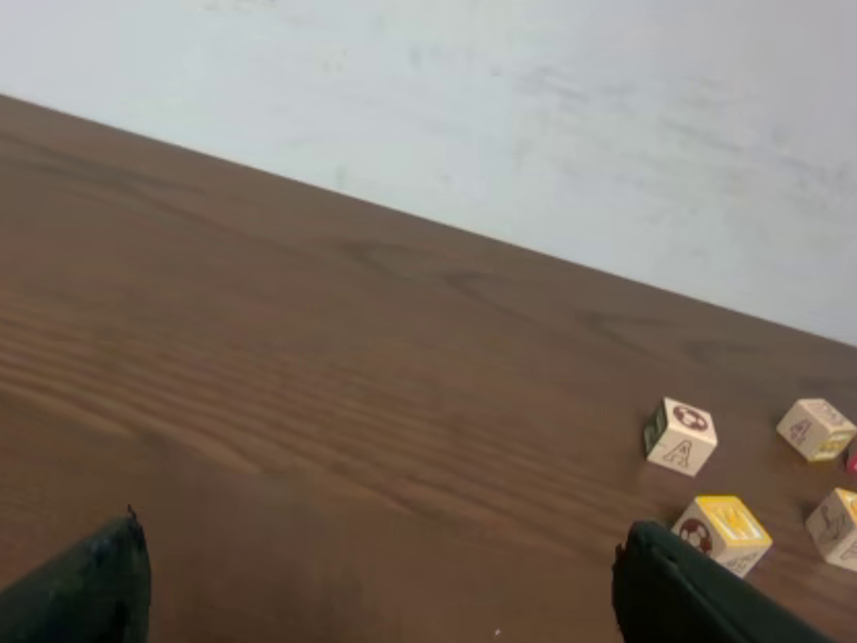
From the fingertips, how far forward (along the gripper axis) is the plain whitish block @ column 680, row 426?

approximately 0.251 m

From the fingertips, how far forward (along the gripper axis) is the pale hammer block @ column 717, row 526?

approximately 0.176 m

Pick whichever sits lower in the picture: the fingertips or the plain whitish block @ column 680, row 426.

the fingertips

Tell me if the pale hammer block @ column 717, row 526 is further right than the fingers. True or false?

true

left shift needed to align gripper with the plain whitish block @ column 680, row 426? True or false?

false

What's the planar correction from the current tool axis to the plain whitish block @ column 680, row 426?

right: 0.172 m / down: 0.156 m

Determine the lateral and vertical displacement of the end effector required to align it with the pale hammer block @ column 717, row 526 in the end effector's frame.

right: 0.162 m / down: 0.161 m

